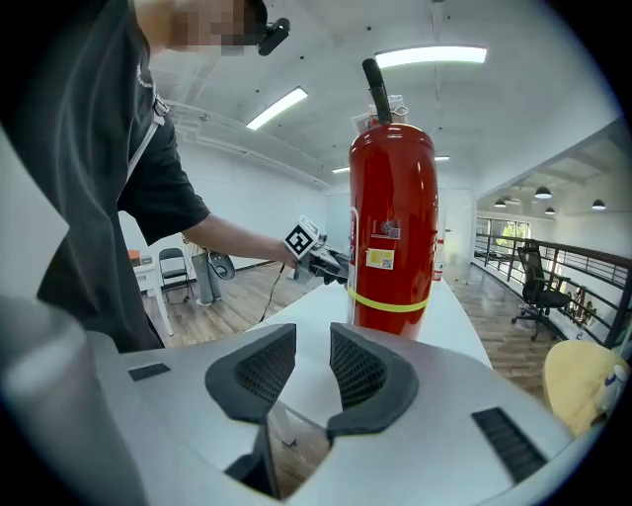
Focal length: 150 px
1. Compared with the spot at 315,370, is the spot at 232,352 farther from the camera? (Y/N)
N.
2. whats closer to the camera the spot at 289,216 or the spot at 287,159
The spot at 287,159.
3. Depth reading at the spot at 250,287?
About 2.60 m.
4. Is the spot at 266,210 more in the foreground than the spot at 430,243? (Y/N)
N.
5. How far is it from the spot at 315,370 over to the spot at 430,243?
About 0.31 m.
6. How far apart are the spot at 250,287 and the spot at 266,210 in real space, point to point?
About 2.27 m.
